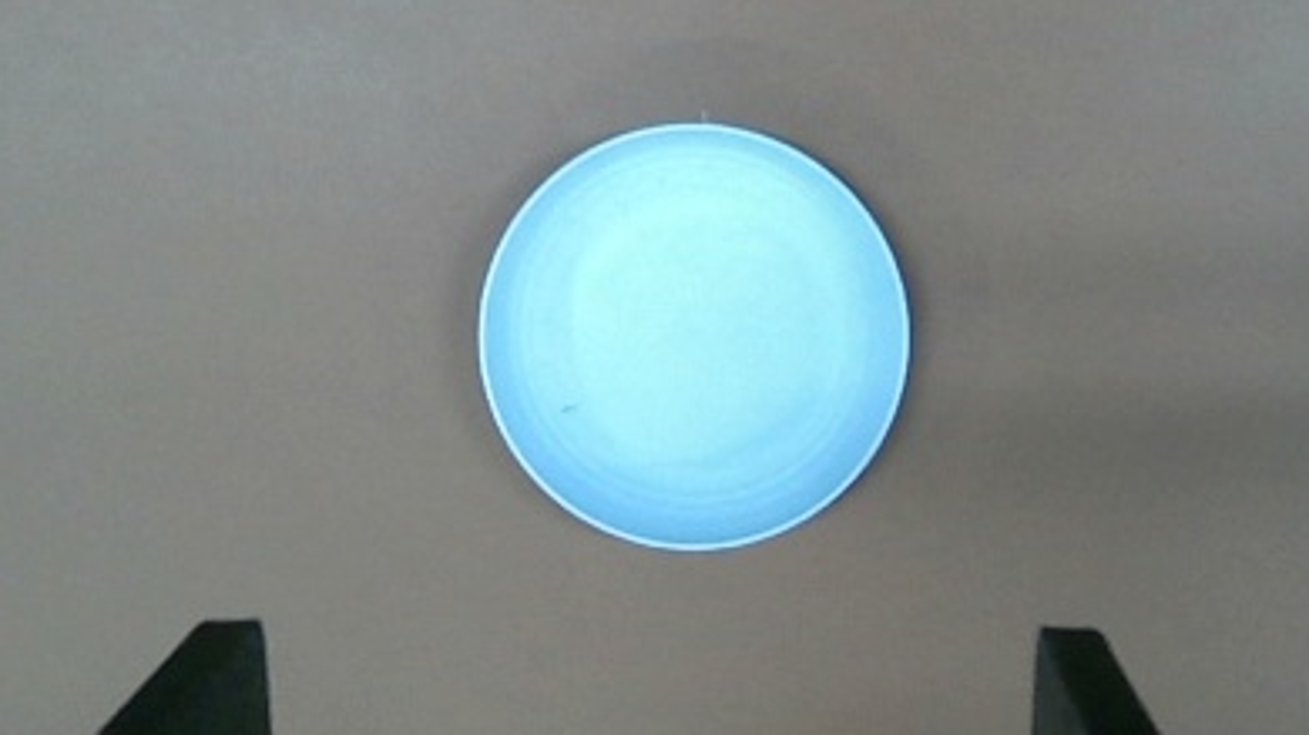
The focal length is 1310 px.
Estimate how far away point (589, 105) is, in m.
0.62
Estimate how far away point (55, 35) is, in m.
0.62
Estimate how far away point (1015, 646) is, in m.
0.64
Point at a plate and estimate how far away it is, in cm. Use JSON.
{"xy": [696, 300], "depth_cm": 61.9}
